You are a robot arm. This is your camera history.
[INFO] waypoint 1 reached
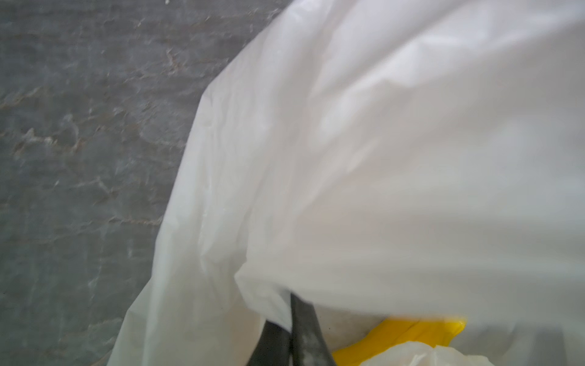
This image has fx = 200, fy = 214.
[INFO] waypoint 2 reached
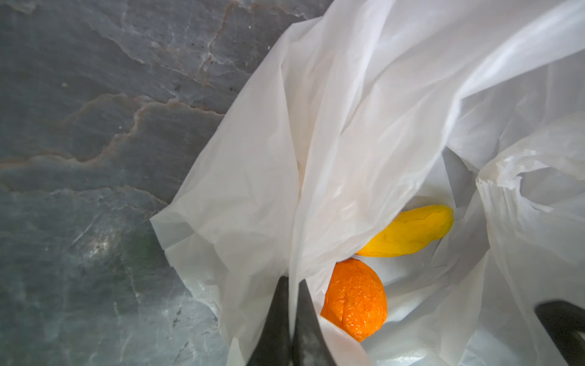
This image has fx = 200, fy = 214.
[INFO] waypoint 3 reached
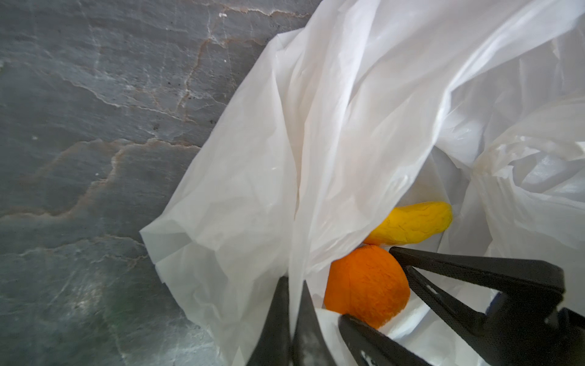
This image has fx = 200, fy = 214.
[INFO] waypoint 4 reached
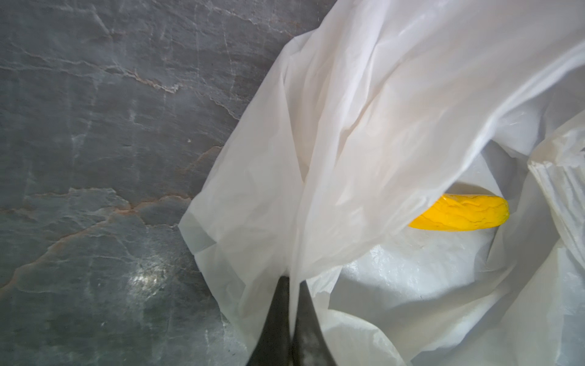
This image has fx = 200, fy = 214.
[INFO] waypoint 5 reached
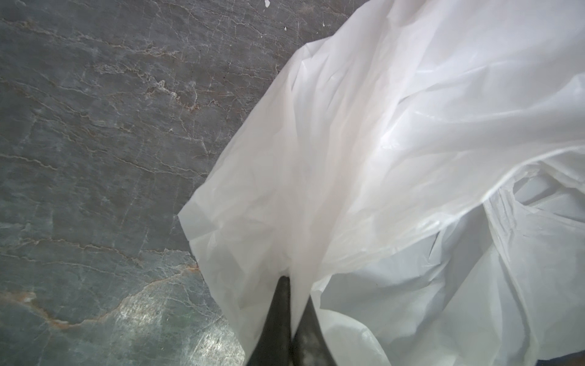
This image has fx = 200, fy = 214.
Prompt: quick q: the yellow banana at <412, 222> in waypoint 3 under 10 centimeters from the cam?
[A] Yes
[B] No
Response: [B] No

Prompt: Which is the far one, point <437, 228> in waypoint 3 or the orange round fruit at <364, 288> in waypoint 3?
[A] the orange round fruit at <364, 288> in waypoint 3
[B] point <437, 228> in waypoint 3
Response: [B] point <437, 228> in waypoint 3

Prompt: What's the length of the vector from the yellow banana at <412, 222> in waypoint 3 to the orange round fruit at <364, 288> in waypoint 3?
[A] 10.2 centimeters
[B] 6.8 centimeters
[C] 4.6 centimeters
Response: [B] 6.8 centimeters

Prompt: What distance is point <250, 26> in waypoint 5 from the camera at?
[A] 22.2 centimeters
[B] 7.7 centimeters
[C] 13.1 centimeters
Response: [A] 22.2 centimeters

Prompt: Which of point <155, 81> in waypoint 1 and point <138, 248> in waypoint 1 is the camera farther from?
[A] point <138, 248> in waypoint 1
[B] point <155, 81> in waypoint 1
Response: [B] point <155, 81> in waypoint 1

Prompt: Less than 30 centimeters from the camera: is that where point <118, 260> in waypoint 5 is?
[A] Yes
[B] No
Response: [A] Yes

